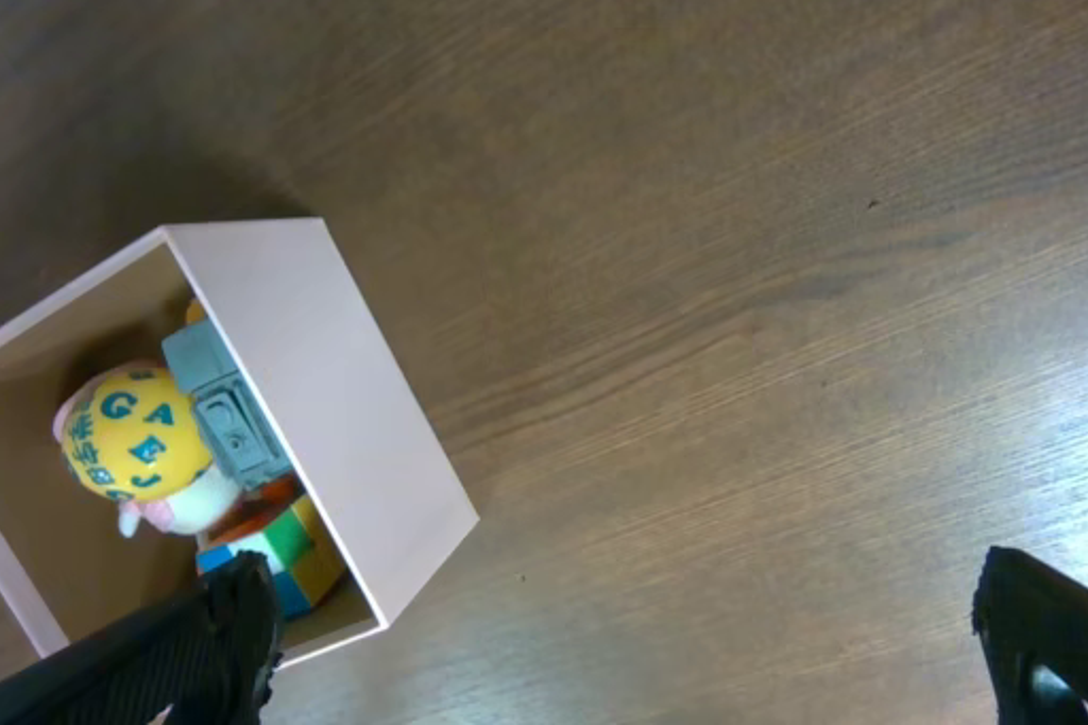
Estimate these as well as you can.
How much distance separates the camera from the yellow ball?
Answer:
Roughly 31.9 centimeters
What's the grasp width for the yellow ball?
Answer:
Roughly 6.1 centimeters
